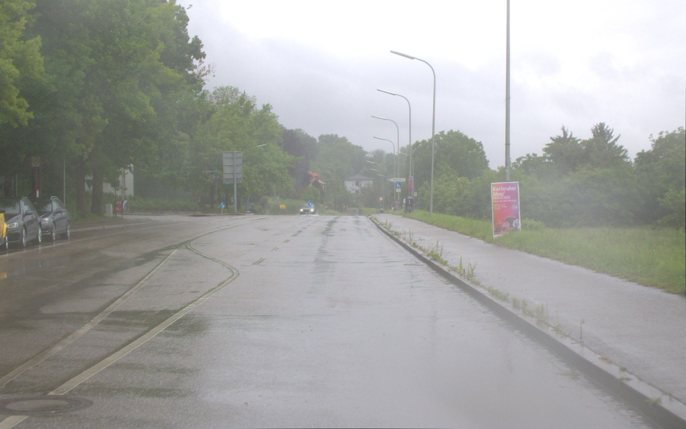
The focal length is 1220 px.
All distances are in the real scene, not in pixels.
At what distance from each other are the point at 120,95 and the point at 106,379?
40080mm

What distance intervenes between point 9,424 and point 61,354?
11.1ft

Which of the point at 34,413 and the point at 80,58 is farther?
the point at 80,58

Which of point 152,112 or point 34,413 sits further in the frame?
point 152,112

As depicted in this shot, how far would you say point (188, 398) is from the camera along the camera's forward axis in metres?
9.15

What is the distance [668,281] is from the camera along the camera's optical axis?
17211 millimetres

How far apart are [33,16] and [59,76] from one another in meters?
2.52

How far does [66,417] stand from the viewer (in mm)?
8240

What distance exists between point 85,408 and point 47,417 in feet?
1.36

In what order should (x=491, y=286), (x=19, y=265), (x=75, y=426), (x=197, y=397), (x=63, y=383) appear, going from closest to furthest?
1. (x=75, y=426)
2. (x=197, y=397)
3. (x=63, y=383)
4. (x=491, y=286)
5. (x=19, y=265)

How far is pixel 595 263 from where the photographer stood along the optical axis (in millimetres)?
22069

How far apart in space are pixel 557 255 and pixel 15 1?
21.3m

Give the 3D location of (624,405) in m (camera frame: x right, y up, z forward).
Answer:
(2.14, -1.46, 9.22)

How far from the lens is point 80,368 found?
10.5 metres

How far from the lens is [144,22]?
5323cm

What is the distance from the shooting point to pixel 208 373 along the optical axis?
10.5 meters

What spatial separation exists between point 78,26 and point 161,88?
6.04 meters

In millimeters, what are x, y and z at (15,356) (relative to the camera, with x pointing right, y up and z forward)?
(-2998, -1335, 11284)

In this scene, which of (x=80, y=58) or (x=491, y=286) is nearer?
(x=491, y=286)

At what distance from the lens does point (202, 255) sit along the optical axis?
28.5m

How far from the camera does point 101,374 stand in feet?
34.1

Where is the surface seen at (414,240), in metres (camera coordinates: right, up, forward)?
(2.16, -0.88, 35.56)

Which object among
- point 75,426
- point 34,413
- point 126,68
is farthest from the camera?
point 126,68
